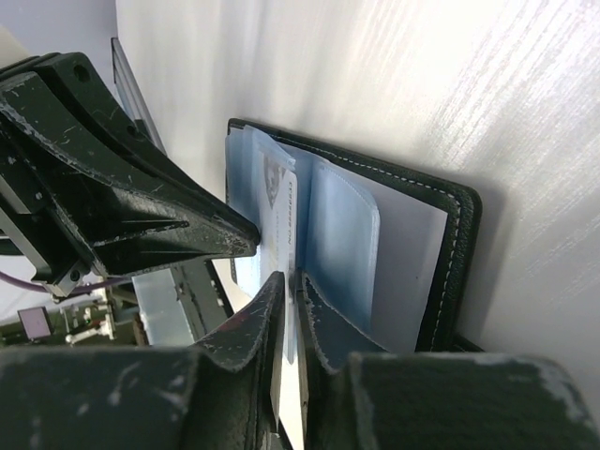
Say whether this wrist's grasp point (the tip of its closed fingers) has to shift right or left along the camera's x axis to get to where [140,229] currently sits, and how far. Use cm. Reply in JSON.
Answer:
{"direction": "left", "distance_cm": 7.6}

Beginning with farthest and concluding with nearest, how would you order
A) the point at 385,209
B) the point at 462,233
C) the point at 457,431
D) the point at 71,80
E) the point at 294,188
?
1. the point at 71,80
2. the point at 294,188
3. the point at 385,209
4. the point at 462,233
5. the point at 457,431

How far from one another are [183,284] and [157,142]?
158mm

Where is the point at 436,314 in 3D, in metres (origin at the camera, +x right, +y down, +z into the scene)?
(0.037, 0.024, 0.100)

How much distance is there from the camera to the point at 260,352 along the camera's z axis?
2.86 inches

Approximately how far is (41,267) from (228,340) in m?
0.151

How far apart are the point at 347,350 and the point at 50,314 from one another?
3.832m

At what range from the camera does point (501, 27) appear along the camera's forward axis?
0.079 meters

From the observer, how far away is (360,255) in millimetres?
121

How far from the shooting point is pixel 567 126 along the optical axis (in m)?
0.071

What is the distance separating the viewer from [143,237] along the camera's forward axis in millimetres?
189

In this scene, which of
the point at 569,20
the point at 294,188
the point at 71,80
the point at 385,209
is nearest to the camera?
the point at 569,20

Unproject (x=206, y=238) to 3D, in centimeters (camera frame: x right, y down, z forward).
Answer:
(-4.7, 0.5, 18.4)

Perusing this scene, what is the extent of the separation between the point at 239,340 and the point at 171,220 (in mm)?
115

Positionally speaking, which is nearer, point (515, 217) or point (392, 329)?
point (515, 217)

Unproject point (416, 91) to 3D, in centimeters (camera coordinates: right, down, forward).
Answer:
(3.2, -3.8, 10.1)

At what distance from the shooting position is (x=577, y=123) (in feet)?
0.229

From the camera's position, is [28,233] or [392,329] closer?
[392,329]

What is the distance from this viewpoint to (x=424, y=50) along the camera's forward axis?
0.096m

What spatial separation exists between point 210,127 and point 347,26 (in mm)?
153

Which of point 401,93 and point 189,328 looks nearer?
point 401,93

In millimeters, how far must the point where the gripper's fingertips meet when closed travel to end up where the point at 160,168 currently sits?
86

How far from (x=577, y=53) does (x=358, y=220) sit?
0.225 ft

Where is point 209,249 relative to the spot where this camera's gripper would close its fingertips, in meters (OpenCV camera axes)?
(-0.043, -0.009, 0.040)

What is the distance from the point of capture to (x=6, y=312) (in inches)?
123.26

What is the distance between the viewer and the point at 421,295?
0.105m

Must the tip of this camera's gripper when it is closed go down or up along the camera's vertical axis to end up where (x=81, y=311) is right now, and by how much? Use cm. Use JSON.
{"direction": "down", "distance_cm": 70.8}
